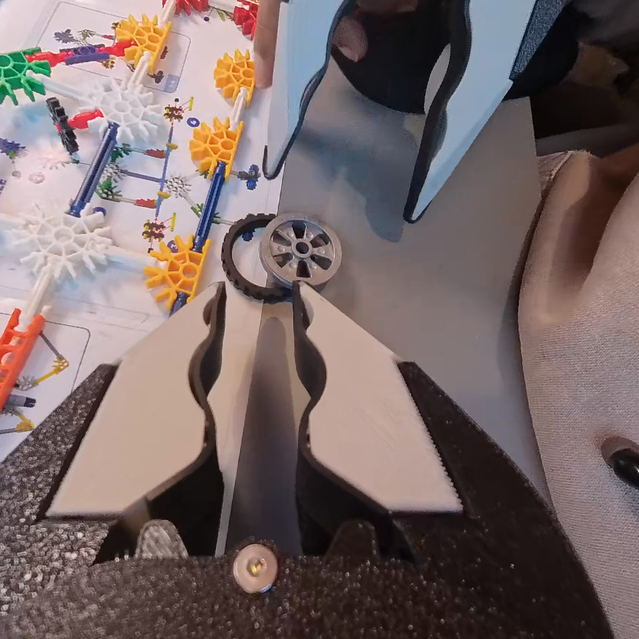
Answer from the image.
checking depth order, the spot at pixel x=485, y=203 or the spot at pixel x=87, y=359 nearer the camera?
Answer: The spot at pixel x=87, y=359.
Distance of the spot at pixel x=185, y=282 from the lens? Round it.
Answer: 16 cm.
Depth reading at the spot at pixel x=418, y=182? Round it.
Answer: 18 cm.
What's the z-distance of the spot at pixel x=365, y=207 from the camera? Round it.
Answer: 21 cm.
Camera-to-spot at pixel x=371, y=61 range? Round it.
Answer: 23 cm.
